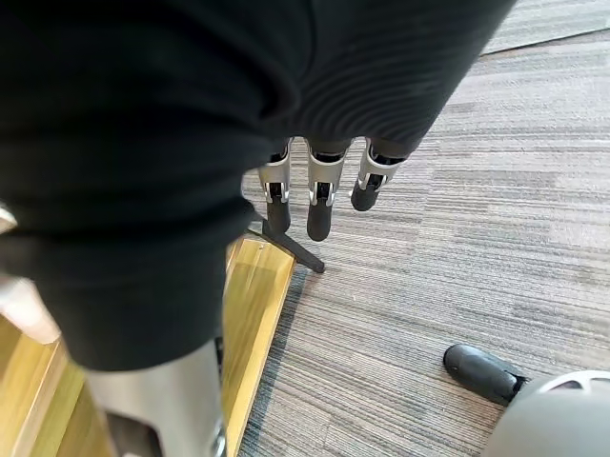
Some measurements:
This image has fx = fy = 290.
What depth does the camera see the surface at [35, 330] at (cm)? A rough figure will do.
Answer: about 25 cm
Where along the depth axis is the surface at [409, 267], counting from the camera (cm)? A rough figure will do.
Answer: about 58 cm
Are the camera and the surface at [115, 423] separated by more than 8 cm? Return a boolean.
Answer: false
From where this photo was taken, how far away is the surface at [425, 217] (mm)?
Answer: about 602 mm
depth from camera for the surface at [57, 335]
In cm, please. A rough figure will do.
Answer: about 24 cm
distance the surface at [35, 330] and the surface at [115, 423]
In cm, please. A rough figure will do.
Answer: about 29 cm
